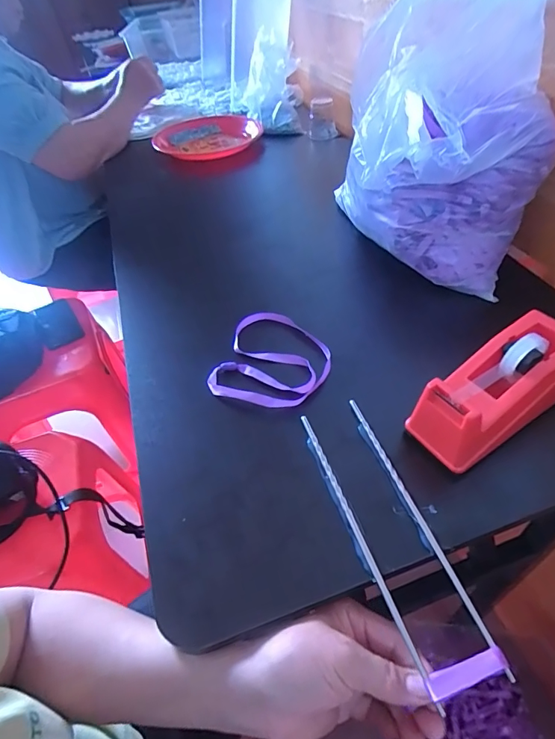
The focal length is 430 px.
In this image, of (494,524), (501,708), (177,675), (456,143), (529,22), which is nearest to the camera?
(177,675)

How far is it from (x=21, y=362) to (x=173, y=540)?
0.712 m

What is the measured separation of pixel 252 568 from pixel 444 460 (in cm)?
17.2

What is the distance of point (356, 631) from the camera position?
0.973 feet

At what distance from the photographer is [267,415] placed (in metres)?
0.405

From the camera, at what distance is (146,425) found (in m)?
0.403

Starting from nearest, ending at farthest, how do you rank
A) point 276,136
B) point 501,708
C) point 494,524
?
point 494,524
point 501,708
point 276,136

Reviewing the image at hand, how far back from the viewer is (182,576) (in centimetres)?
31.6

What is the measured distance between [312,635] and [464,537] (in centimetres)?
12.9

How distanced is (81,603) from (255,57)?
1036mm

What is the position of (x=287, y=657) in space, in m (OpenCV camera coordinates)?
(0.006, 0.181, 0.274)

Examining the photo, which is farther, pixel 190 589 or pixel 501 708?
pixel 501 708

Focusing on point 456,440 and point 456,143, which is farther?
point 456,143

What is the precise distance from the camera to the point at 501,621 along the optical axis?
802mm

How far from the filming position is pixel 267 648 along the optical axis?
28.2 centimetres

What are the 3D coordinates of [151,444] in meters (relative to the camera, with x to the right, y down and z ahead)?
(-0.113, 0.067, 0.387)

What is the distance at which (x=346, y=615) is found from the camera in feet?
0.985

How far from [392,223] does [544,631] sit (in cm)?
72.5

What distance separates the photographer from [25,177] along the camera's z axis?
3.052 ft

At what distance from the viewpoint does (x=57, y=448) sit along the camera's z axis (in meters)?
0.760

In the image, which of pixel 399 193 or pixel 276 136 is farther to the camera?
pixel 276 136

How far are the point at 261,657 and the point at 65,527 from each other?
1.562ft

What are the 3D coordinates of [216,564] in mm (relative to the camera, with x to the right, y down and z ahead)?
(-44, 143, 319)
